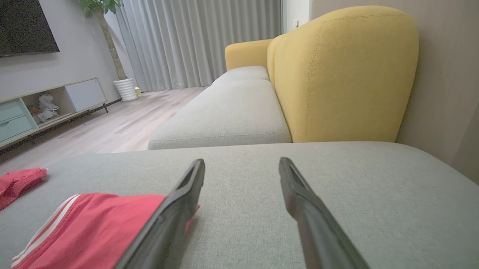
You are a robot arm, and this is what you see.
Depth-wise, of the point at <353, 199> and the garment @ <93, 228>, the nearer is the garment @ <93, 228>.
From where the picture was taken, the point at <42, 118> is about 2.0 m away.
The 3D distance between the garment @ <93, 228> and the point at <107, 129> comes to 2.2 m.
The camera's distance to the point at <46, 85> comes out to 2.2 m.
Taking the point at <287, 13> as the reference, the point at <137, 34> is farther away by 1.0 m.
The camera is separated from the point at <318, 143> by 0.5 m.
The real-world distance between the point at <42, 118> and the point at <287, 13> is approximately 3.3 m.
